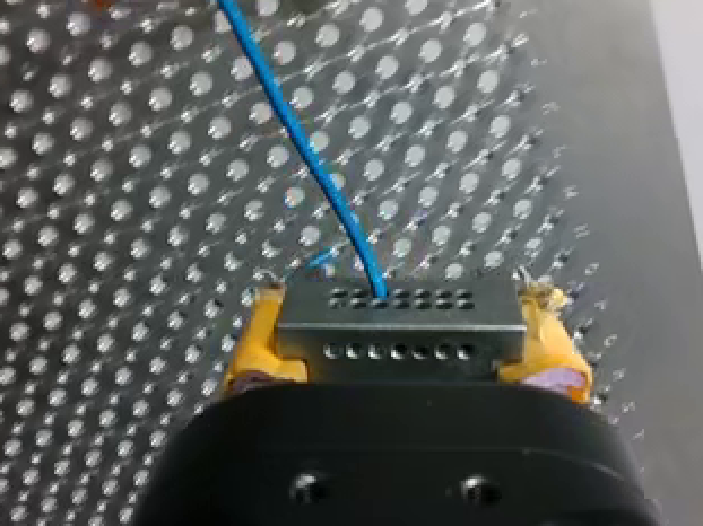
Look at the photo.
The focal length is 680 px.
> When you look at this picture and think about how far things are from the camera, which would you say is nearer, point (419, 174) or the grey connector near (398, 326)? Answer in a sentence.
Checking point (419, 174) against the grey connector near (398, 326), the one with less depth is the grey connector near (398, 326).
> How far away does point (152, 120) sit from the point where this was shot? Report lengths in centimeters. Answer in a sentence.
The depth of point (152, 120) is 31.7 centimeters.
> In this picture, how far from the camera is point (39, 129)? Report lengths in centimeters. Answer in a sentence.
The z-distance from the camera to point (39, 129) is 32.3 centimeters.
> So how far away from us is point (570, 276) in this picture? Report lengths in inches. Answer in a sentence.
Seen from the camera, point (570, 276) lies at a depth of 12.7 inches.
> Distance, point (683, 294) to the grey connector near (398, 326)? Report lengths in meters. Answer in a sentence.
The direct distance between point (683, 294) and the grey connector near (398, 326) works out to 0.251 meters.
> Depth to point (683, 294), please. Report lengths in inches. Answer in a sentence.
Relative to the camera, point (683, 294) sits at a depth of 12.6 inches.
